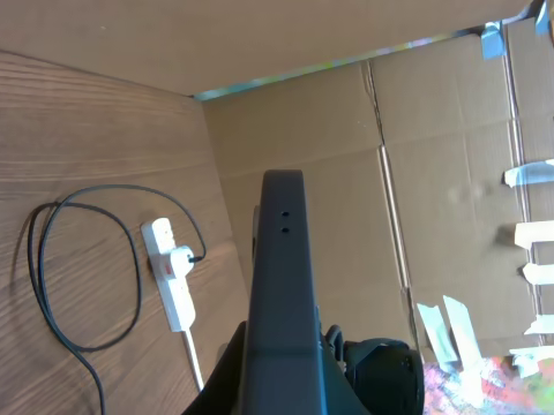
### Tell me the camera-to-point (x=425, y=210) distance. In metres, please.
0.927 metres

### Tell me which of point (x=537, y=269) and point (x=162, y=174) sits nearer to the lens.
point (x=162, y=174)

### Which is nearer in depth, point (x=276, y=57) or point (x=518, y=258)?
point (x=276, y=57)

